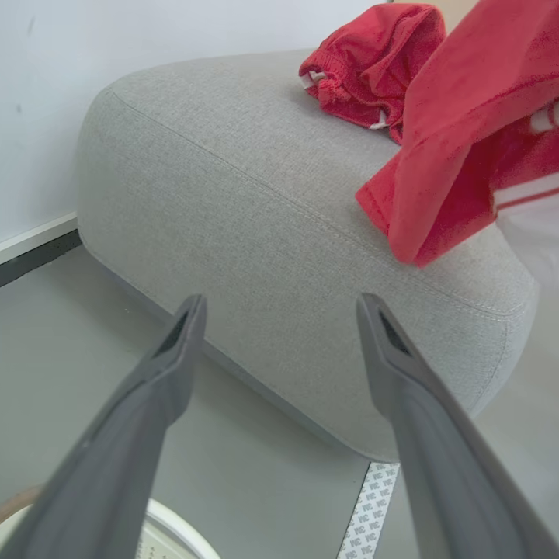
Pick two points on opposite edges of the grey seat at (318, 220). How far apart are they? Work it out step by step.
Actual size: about 29.7 cm
Endpoints: (207, 338), (393, 142)
Size in the image = sqrt((393 - 207)^2 + (338 - 142)^2) = 270 px
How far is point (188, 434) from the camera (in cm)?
46.4
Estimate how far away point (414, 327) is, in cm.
31.9
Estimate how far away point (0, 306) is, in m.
0.52
